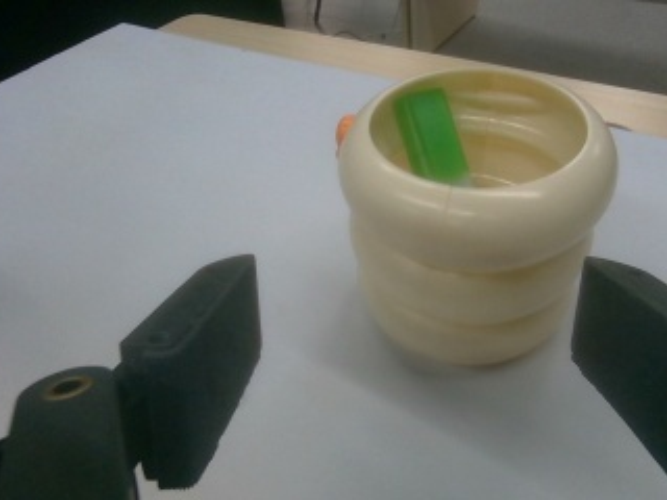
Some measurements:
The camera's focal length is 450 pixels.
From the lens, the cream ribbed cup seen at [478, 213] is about 0.137 m away.
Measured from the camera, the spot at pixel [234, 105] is 0.389 m away.
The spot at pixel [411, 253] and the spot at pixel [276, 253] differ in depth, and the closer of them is the spot at pixel [411, 253].
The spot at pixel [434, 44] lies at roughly 1.771 m from the camera.
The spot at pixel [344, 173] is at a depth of 0.168 m.
